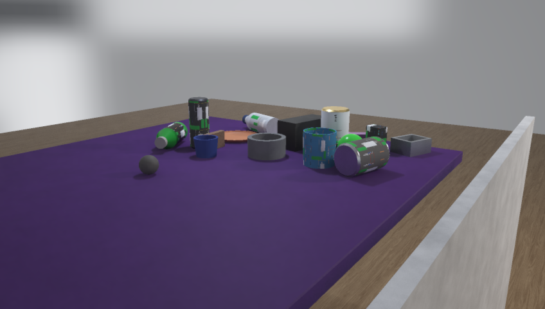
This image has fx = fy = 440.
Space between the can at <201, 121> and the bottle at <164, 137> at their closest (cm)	2.8
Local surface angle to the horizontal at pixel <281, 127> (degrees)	90
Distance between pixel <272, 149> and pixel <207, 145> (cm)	15.9
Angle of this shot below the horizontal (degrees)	15
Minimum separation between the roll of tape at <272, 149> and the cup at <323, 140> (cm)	6.2
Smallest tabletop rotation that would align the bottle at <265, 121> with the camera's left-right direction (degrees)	55
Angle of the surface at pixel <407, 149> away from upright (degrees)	0
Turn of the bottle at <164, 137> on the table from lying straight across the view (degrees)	83
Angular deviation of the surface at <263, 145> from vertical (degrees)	0
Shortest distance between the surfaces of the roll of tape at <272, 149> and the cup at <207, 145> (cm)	7.4
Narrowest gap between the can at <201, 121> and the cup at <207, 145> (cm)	3.7
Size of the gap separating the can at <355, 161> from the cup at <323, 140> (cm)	2.9
